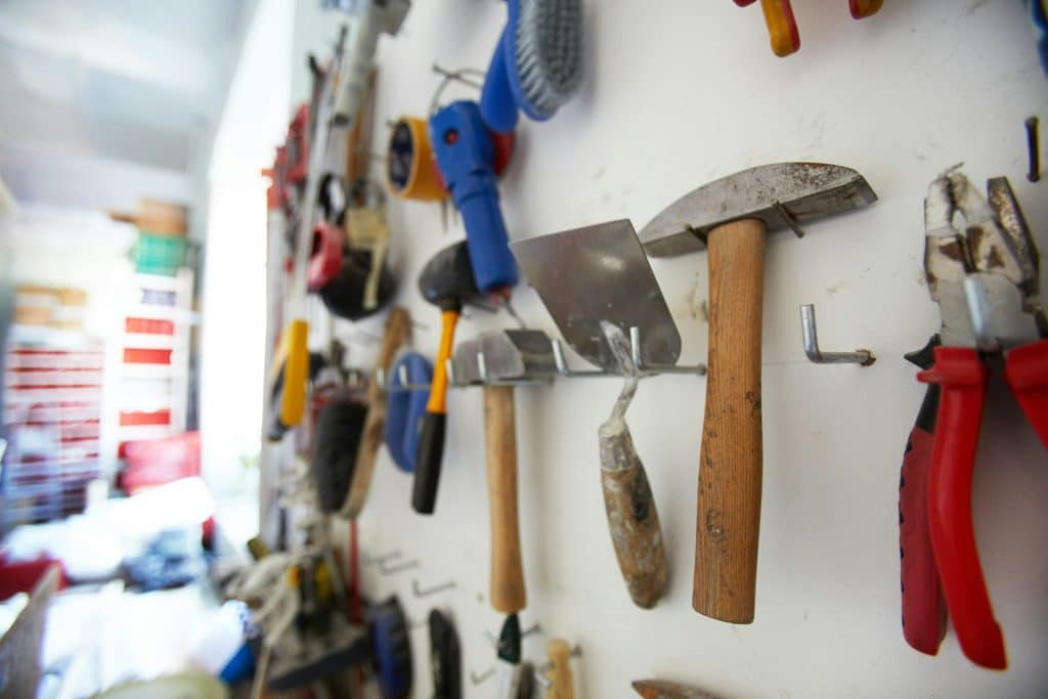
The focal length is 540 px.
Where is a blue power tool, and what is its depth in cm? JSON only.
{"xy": [474, 192], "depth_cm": 53.3}
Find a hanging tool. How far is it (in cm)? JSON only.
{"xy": [738, 351], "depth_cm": 32.0}
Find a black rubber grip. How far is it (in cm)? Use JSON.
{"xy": [429, 463], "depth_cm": 54.0}
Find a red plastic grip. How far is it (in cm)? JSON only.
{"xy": [958, 500], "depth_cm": 23.3}
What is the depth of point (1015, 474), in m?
0.272
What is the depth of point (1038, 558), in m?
0.267
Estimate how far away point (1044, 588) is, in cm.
26.7
